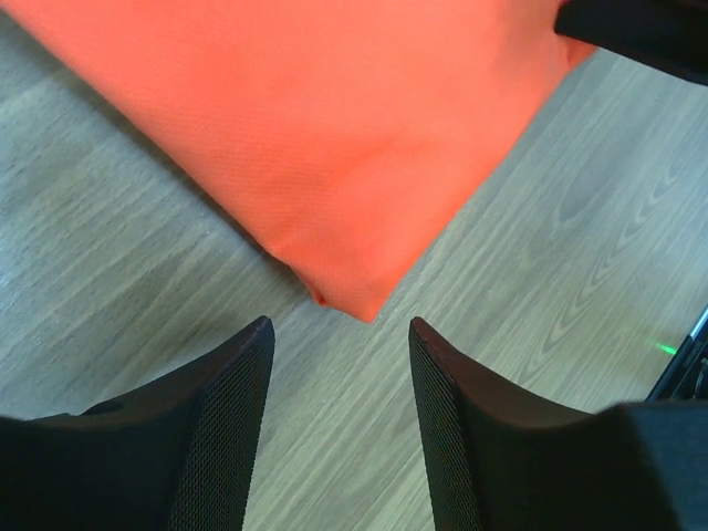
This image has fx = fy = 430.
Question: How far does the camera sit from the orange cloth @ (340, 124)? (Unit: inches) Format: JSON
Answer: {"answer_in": 5.9}

